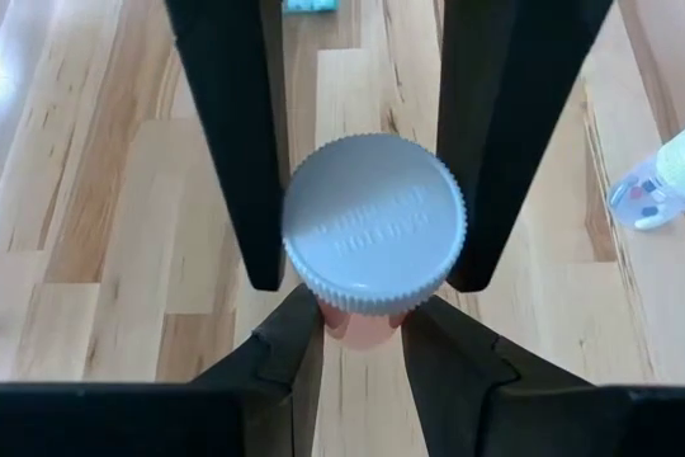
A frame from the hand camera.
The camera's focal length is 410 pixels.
the white cap located at (x=374, y=217) est. width ... 28 millimetres.
